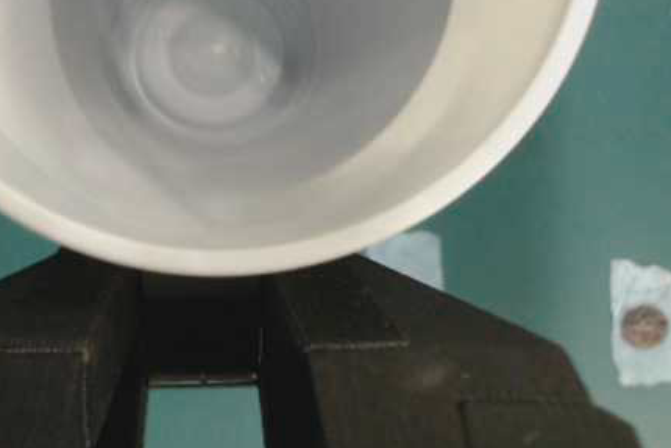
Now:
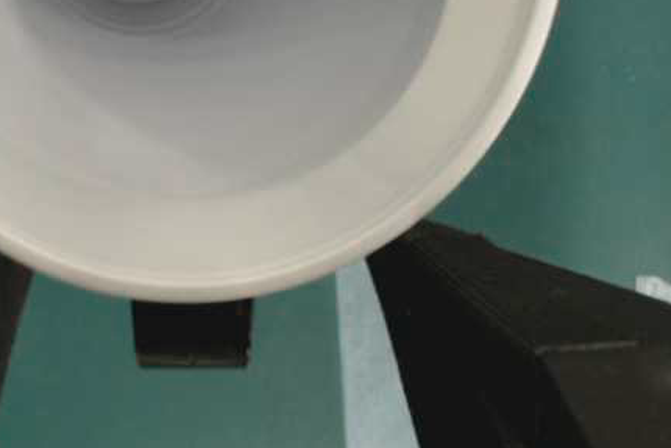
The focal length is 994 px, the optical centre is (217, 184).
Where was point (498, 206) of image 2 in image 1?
[498, 205]
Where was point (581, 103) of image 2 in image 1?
[563, 122]
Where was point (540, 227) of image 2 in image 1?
[533, 221]
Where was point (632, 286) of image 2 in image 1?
[609, 268]
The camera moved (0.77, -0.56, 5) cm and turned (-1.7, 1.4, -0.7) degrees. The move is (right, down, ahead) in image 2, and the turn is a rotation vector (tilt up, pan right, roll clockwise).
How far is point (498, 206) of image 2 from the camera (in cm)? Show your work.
Match in image 1: (498, 205)
Lens distortion: small
With the camera's turn undone = (498, 205) rotated by (1.7, -1.4, 0.7) degrees = (472, 179)
Disparity in y = 179 - 206 = -27 px
Pixels from centre = 179 - 184 = -5 px
Depth = (focal length * move down - pixels from centre * move ahead) / disparity = (994 * (-0.56) - (-5) * 5) / (-27) = (-556.64 - (-25)) / (-27) = -531.64 / (-27) = 19.7 cm
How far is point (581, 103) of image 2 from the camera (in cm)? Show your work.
Match in image 1: (563, 122)
Lens distortion: small
With the camera's turn undone = (563, 122) rotated by (1.7, -1.4, 0.7) degrees = (538, 97)
Disparity in x = 538 - 581 = -43 px
Pixels from centre = 538 - 217 = 321 px
Depth = (focal length * move right - pixels from centre * move ahead) / disparity = (994 * 0.77 - 321 * 5) / (-43) = (765.38 - 1605) / (-43) = -839.62 / (-43) = 19.5 cm
